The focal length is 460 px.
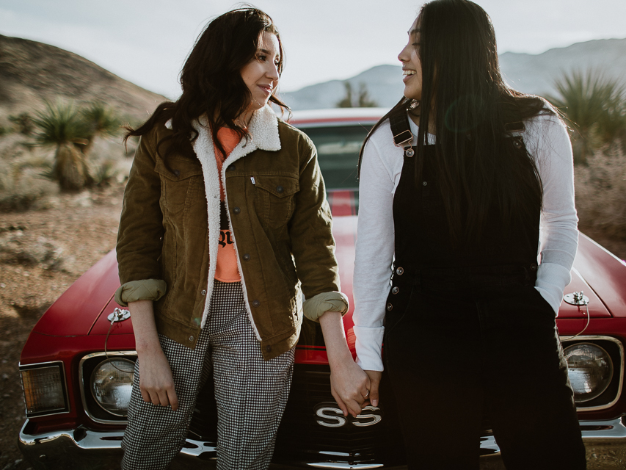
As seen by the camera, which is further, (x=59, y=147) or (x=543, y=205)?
(x=59, y=147)

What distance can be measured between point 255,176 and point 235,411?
71 cm

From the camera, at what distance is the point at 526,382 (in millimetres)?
1155

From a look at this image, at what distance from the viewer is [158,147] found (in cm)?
136

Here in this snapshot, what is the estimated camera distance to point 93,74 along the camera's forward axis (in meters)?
47.1

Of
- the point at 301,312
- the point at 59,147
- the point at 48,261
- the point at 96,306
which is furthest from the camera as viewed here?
the point at 59,147

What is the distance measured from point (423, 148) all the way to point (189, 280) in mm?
773

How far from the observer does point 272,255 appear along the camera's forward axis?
1390mm

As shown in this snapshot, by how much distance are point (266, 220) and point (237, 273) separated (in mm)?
188

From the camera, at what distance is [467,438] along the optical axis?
3.93 ft

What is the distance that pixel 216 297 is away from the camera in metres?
1.43

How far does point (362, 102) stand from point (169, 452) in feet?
69.9

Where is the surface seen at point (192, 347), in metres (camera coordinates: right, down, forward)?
(-0.36, 0.34, 1.40)

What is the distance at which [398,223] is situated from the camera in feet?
4.24

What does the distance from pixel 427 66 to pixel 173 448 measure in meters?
1.35

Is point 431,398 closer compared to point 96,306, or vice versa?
point 431,398

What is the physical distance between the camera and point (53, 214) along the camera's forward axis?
692 centimetres

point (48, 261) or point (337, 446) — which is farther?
point (48, 261)

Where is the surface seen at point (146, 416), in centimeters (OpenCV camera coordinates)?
(-49, 53, 137)

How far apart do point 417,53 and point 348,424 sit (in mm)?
1250

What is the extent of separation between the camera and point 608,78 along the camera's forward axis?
24.7 ft

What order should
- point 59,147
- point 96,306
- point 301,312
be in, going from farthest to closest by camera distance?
point 59,147, point 96,306, point 301,312

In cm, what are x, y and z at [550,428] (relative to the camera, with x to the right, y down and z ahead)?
(60, 49, 115)
